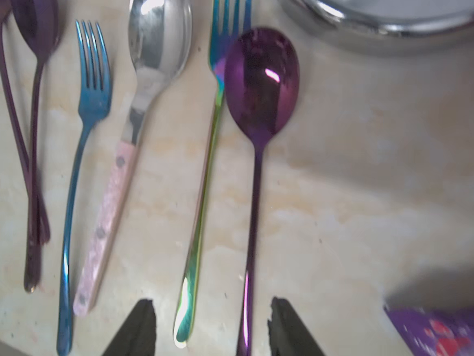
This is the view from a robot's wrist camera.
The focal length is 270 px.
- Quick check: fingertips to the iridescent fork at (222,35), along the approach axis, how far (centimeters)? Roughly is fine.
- Estimated 11cm.
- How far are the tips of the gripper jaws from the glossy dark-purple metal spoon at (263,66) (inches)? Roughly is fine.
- Around 4in, I'd say.
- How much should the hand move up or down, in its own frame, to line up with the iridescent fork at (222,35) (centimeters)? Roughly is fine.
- Move the gripper 7cm up.
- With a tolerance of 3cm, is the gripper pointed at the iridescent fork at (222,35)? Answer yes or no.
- no
